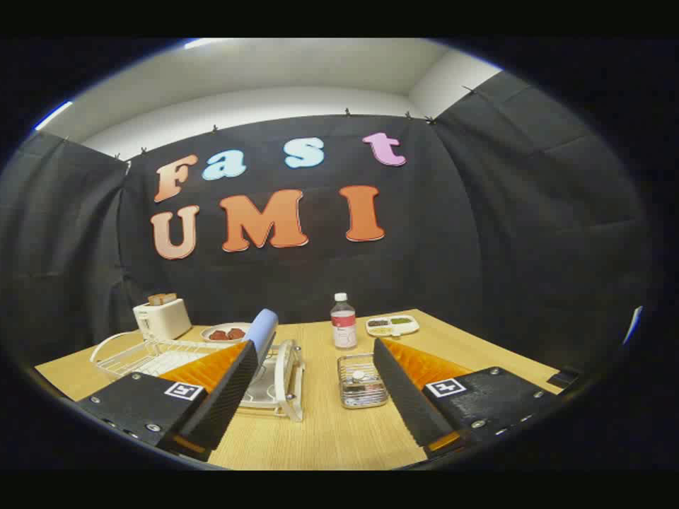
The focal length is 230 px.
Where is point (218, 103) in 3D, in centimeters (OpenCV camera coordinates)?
(-65.1, -103.0, 92.6)

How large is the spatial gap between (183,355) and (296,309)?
1.563 ft

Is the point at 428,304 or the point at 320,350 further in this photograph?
the point at 428,304

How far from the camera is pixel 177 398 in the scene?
5.3 cm

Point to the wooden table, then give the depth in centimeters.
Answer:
(329,430), 23.0 centimeters

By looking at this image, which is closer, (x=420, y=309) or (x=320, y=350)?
(x=320, y=350)

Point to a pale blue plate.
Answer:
[262, 329]

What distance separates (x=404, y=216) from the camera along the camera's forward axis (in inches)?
36.02

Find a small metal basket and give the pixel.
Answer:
(361, 382)

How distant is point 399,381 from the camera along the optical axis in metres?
0.097

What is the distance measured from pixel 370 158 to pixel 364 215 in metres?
0.307

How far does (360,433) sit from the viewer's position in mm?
225

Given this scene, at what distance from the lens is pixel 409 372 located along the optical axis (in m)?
0.098

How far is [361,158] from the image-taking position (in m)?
0.916

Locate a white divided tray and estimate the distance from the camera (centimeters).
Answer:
(392,325), 67.1 centimeters

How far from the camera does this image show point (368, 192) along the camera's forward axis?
2.976ft

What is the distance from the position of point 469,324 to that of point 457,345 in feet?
1.672

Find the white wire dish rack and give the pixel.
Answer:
[146, 353]

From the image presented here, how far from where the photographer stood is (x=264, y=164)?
883 millimetres

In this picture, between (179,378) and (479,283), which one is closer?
(179,378)

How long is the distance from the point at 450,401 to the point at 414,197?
965 mm

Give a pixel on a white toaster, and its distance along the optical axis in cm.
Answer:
(162, 318), 53.8 cm

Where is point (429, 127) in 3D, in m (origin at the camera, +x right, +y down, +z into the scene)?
(0.486, -0.739, 0.952)
